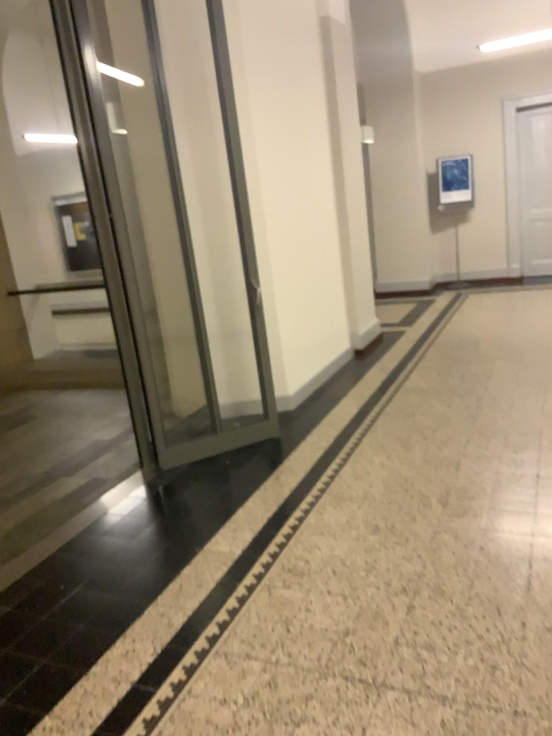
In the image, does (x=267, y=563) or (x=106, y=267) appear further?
(x=106, y=267)

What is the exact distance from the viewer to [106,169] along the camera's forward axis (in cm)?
346

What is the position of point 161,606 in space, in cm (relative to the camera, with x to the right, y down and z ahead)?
(-46, 99, 248)

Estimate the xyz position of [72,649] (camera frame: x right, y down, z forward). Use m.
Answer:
(-0.75, 1.08, 2.30)

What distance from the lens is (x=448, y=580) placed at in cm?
242

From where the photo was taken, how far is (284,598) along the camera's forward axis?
96.1 inches

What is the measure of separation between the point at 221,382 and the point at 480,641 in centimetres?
274

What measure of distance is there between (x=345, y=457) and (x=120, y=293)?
1650 mm

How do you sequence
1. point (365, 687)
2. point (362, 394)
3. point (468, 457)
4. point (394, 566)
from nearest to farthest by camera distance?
point (365, 687) < point (394, 566) < point (468, 457) < point (362, 394)

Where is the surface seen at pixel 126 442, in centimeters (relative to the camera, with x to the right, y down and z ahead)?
(-107, 60, 447)

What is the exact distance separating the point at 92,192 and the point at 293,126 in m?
1.98

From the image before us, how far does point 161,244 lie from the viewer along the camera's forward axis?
4.45 metres

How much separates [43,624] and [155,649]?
540 mm

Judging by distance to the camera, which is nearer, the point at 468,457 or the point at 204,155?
the point at 468,457

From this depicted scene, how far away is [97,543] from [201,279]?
2.12 m

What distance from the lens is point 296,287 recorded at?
489 cm

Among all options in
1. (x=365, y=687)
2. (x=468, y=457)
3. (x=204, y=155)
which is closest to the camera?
(x=365, y=687)

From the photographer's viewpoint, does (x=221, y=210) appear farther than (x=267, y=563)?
Yes

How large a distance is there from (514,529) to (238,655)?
52.3 inches

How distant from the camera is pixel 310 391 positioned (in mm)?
4914

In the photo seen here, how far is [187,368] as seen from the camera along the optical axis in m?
4.59

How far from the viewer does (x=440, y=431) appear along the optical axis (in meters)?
3.88

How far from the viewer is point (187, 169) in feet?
14.0
